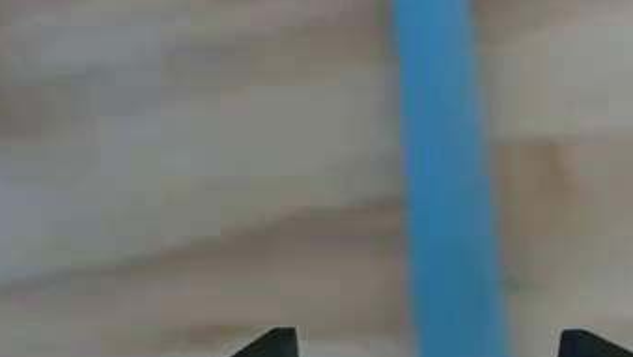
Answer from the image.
how far till the fingertips are even with the grey-blue spatula located at x=449, y=243
Around 0.024m to go.
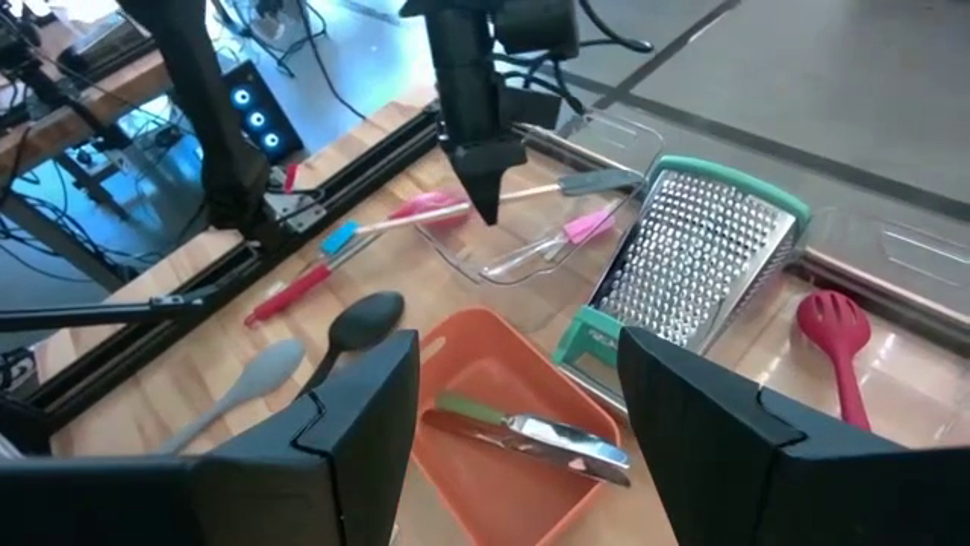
how far till the fingertips are even with the upright grater
Around 0.302m to go.
